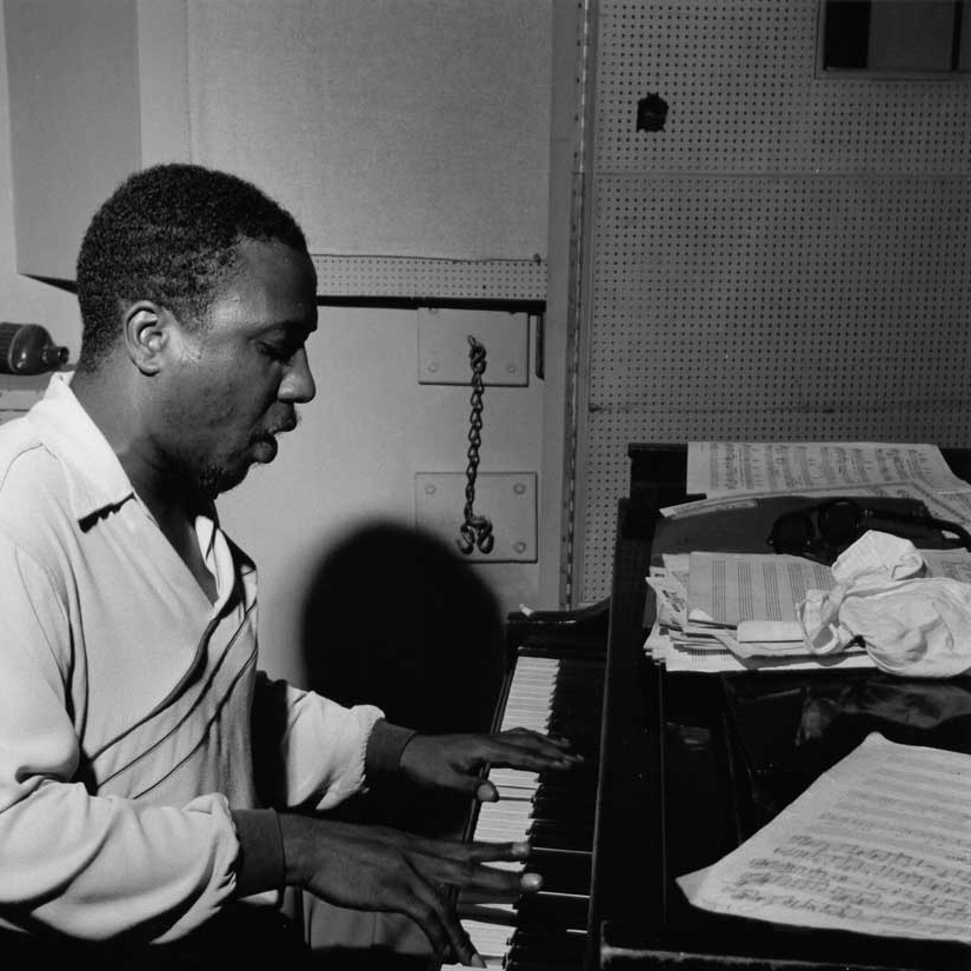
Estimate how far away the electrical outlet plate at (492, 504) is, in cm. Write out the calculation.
Edges: (415, 517), (537, 517)
Actual size ~ 28.7 cm
Size in the image = 537 - 415 = 122 px
Focal length ~ 1280 px
Depth = focal length * actual size / size in the image = 1280 * 28.7 / 122 = 301.1 cm
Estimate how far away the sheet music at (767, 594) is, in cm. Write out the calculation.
Edges: (687, 580), (831, 584)
Actual size ~ 15.1 cm
Size in the image = sqrt((831 - 687)**2 + (584 - 580)**2) = 144 px
Depth = focal length * actual size / size in the image = 1280 * 15.1 / 144 = 134.2 cm
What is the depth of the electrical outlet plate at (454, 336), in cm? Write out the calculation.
Edges: (416, 347), (530, 347)
Actual size ~ 25.9 cm
Size in the image = 530 - 416 = 114 px
Depth = focal length * actual size / size in the image = 1280 * 25.9 / 114 = 290.8 cm
